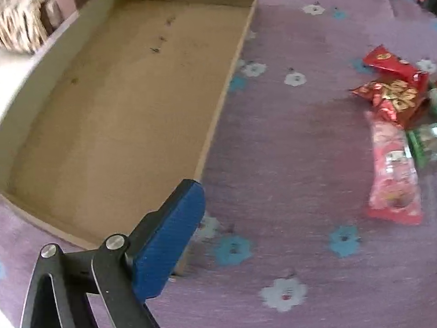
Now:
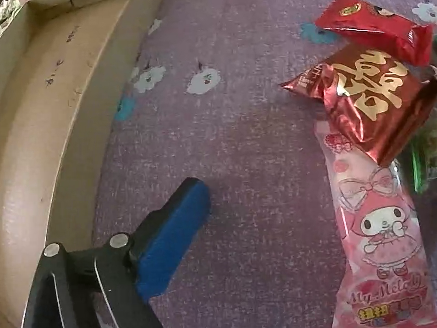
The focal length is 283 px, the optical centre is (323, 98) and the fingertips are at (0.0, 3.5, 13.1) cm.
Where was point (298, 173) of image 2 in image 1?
[352, 135]
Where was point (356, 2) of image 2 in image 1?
[386, 52]
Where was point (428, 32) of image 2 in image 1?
[425, 76]
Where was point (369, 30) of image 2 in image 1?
[393, 70]
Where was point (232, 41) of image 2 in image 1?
[309, 59]
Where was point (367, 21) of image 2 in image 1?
[392, 65]
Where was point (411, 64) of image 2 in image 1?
[417, 90]
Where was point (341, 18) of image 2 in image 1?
[378, 60]
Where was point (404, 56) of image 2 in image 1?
[413, 86]
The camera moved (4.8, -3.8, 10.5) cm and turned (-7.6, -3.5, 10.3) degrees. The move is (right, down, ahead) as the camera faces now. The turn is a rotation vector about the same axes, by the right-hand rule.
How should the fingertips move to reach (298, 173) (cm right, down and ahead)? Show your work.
In image 1: (352, 135)
Lens distortion: small
With the camera's turn undone = (352, 135) rotated by (7.6, 3.5, -10.3) degrees = (372, 90)
Parallax in y = 90 − 173 = -83 px
Pixels from centre = 90 − 98 = -8 px
Depth = (focal length × move down − pixels from centre × move ahead) / parallax = (283 × (-3.8) − (-8) × 10.5) / (-83) = (-1075.4 − (-84)) / (-83) = -991.4 / (-83) = 11.9 cm
Right of the camera = (x − centre x) × depth / focal length = (298 − 323) × 11.9 / 283 = -1.1 cm
Down from the camera = (y − centre y) × depth / focal length = (173 − 98) × 11.9 / 283 = 3.2 cm
From the fingertips = (right, down, depth) − fingertips = (-1.1, 3.2, 11.9) − (0.0, 3.5, 13.1) = (-1.1, -0.3, -1.2) cm
Between the fingers? yes
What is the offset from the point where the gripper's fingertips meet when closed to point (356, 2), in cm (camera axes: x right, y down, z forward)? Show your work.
In image 1: (386, 52)
Lens distortion: small
With the camera's turn undone = (386, 52) rotated by (7.6, 3.5, -10.3) degrees = (394, -1)
Parallax in x = 394 − 356 = 38 px
Pixels from centre = 394 − 323 = 71 px
Depth = (focal length × move right − pixels from centre × move ahead) / parallax = (283 × 4.8 − 71 × 10.5) / 38 = (1358.4 − 745.5) / 38 = 612.9 / 38 = 16.1 cm
Right of the camera ≈ 1.9 cm
Down from the camera ≈ -5.8 cm
From the fingertips = (right, down, depth) − fingertips = (1.9, -5.8, 16.1) − (0.0, 3.5, 13.1) = (1.9, -9.3, 3.0) cm
Between the fingers? no
